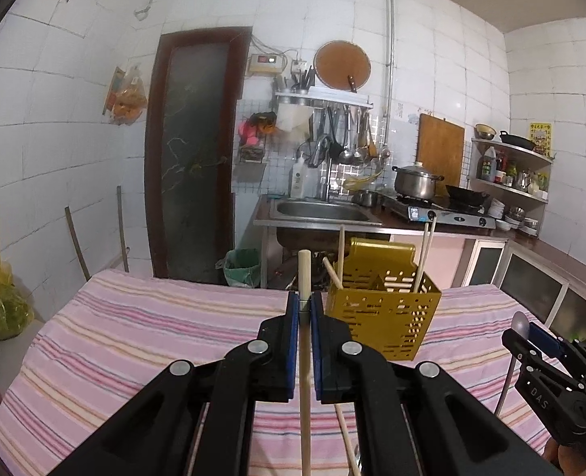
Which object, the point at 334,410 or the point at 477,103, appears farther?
the point at 477,103

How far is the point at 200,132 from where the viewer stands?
4.625 ft

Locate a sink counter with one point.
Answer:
(324, 213)

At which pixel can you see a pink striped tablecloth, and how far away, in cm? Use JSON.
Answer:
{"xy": [142, 336], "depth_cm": 32.0}

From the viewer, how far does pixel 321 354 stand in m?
0.073

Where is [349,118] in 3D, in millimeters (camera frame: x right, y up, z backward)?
(336, 726, -1367)

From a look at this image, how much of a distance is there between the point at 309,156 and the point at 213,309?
1.196 m

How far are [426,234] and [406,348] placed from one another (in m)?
0.183

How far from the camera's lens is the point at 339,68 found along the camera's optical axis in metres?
1.291

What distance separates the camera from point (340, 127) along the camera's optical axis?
4.504ft

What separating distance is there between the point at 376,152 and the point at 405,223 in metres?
0.545

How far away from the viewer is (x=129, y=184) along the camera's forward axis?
1460 millimetres

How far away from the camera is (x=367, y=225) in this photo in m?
1.074

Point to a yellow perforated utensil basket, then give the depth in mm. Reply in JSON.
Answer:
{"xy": [381, 316], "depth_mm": 305}

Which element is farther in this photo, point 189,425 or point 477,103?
point 477,103

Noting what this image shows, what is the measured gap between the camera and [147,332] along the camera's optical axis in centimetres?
33.1

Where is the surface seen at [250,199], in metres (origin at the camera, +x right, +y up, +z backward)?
(-0.268, 0.242, -1.557)

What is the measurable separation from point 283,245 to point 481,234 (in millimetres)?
1138

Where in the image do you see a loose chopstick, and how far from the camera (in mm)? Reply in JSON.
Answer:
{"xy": [346, 437], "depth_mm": 207}

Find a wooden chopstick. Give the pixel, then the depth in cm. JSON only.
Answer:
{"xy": [304, 380], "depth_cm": 10.6}

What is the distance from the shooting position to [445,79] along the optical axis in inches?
52.41
